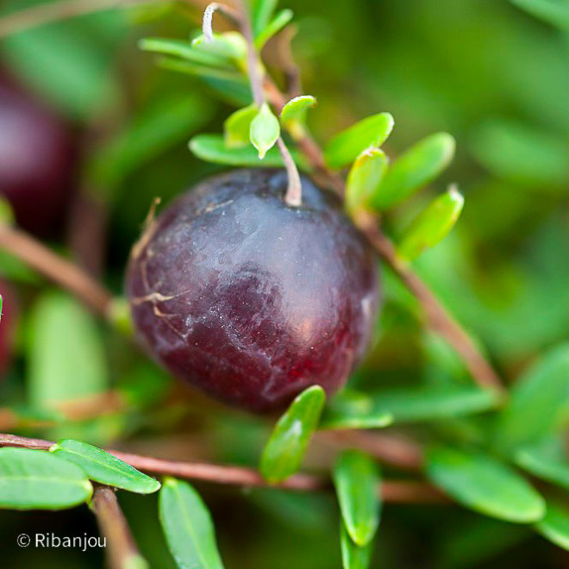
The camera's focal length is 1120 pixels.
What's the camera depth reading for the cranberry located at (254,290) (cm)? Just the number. 6.7
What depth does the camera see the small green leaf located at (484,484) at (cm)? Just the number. 7.9
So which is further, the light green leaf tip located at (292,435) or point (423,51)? point (423,51)
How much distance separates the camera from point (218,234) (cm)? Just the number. 6.8
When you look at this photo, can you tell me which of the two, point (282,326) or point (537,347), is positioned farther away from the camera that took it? point (537,347)
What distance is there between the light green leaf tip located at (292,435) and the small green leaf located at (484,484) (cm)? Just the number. 1.6
